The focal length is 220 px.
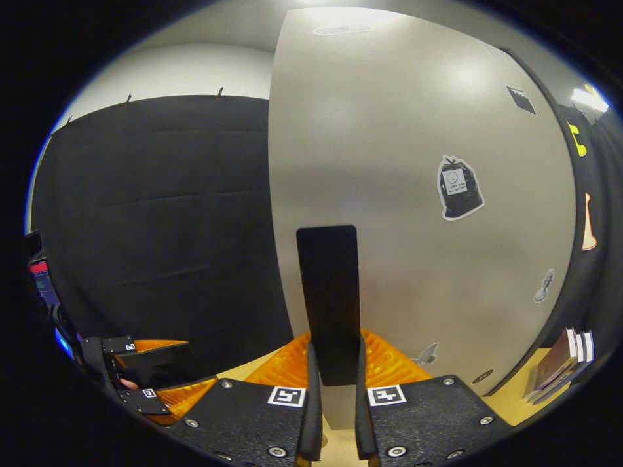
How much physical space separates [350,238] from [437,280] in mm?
89

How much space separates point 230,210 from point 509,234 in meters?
0.621

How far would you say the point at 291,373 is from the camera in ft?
0.283

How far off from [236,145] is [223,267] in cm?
41.6

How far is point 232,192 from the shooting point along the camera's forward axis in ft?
1.910

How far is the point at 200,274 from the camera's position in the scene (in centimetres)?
52.6

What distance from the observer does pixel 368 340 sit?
0.122 m

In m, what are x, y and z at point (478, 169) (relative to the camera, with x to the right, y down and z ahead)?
(0.133, -0.062, 0.124)

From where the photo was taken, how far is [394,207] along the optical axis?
14.2 centimetres

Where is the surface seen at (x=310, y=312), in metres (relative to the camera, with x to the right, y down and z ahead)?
(-0.001, 0.056, 0.124)

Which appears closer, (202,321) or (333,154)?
(333,154)

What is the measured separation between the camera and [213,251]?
553 millimetres

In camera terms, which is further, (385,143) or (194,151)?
(194,151)

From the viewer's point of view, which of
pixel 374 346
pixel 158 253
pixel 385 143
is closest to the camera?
pixel 374 346

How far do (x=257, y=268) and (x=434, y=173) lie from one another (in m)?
0.598

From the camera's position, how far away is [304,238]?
118 millimetres

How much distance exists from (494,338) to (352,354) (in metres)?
0.155

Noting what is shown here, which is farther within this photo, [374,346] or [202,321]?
[202,321]

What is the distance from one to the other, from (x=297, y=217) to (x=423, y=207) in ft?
0.304

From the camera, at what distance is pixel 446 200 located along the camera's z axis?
0.440 ft

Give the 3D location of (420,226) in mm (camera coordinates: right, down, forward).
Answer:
(80, -6, 140)

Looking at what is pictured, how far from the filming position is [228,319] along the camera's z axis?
0.570 m

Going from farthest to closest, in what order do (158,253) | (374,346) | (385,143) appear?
(158,253), (385,143), (374,346)
